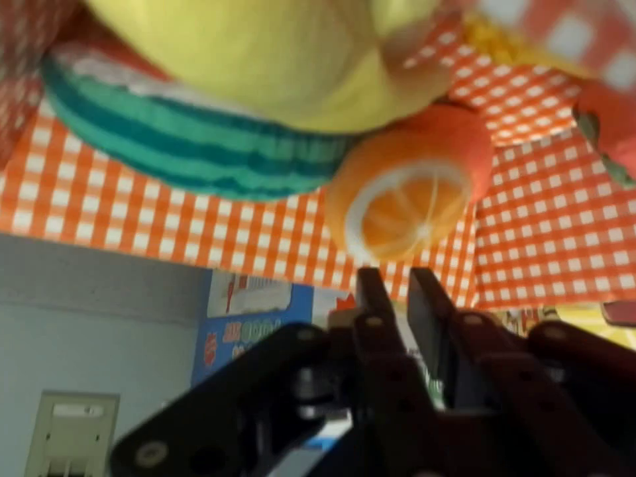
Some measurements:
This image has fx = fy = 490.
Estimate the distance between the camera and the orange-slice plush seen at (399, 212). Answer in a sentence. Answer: The depth of the orange-slice plush seen at (399, 212) is 0.186 meters.
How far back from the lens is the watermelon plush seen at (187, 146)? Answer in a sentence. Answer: The z-distance from the camera to the watermelon plush seen at (187, 146) is 0.164 meters.
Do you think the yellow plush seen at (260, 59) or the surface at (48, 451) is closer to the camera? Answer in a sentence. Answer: In this photo, of the yellow plush seen at (260, 59) and the surface at (48, 451), the one closer to the camera is the yellow plush seen at (260, 59).
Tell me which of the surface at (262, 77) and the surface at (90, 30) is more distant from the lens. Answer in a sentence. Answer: Between the surface at (262, 77) and the surface at (90, 30), the more distant from the lens is the surface at (90, 30).
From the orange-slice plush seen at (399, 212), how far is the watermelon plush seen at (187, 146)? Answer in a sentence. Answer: The Euclidean distance from the orange-slice plush seen at (399, 212) to the watermelon plush seen at (187, 146) measures 0.081 meters.
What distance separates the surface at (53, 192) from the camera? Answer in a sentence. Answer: The scene depth at the surface at (53, 192) is 0.181 meters.
